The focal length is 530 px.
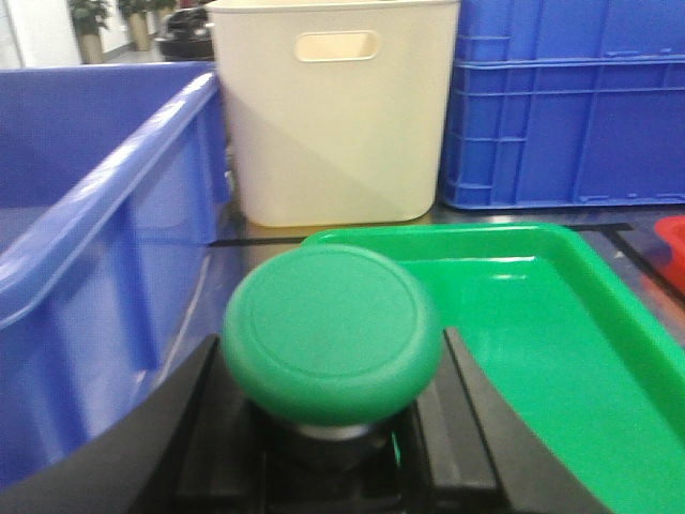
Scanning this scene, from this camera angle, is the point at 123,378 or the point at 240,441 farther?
the point at 123,378

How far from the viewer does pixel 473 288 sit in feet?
1.57

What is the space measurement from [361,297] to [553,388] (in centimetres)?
32.4

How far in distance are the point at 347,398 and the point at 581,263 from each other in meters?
0.44

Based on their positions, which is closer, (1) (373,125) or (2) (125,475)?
(2) (125,475)

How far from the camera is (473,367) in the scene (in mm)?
96

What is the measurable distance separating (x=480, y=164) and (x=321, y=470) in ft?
1.76

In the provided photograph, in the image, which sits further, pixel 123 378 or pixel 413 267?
pixel 413 267

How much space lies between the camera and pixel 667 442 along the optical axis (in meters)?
0.32

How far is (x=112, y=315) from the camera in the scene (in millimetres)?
317

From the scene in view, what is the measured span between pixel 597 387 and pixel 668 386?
0.04m

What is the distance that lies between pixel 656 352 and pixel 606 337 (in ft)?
0.17

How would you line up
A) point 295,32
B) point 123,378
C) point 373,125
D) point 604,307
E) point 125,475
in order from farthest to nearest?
point 373,125, point 295,32, point 604,307, point 123,378, point 125,475

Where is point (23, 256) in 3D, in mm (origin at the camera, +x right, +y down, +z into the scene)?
(-131, 9, 225)

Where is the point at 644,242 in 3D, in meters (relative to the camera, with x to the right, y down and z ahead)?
(0.319, 0.008, 0.544)

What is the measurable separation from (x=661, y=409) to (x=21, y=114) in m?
0.65

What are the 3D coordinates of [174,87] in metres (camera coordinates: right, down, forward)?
(-0.172, -0.162, 0.581)

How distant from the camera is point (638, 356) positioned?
36.9 centimetres

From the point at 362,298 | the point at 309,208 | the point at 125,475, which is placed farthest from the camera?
the point at 309,208

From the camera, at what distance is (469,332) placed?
421 mm

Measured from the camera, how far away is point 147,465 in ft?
0.23

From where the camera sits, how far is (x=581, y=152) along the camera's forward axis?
585 mm

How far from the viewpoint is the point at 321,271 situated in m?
0.09
